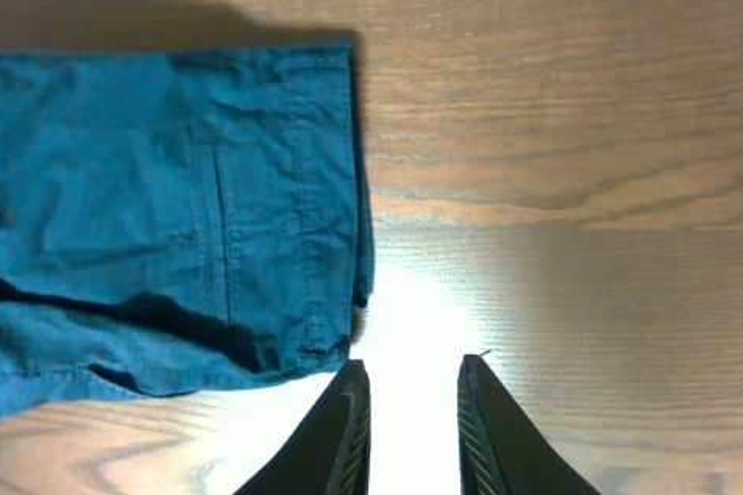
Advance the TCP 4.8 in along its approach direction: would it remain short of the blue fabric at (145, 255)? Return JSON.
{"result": true}
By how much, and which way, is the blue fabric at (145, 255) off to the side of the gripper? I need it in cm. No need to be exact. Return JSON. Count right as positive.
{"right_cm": -20}
